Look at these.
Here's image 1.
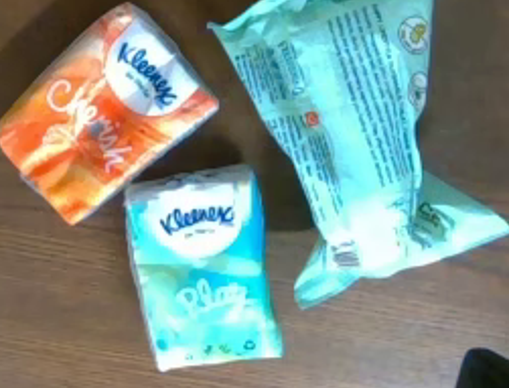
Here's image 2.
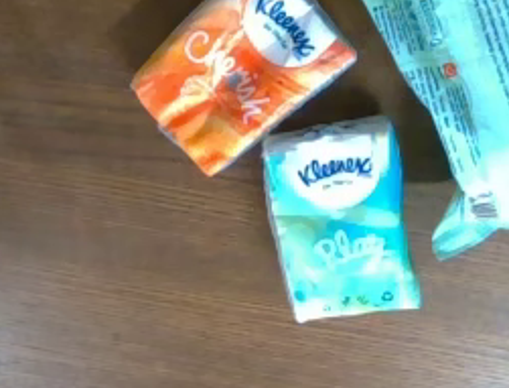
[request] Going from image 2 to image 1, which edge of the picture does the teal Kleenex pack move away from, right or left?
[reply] right
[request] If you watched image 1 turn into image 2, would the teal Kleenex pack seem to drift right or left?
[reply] right
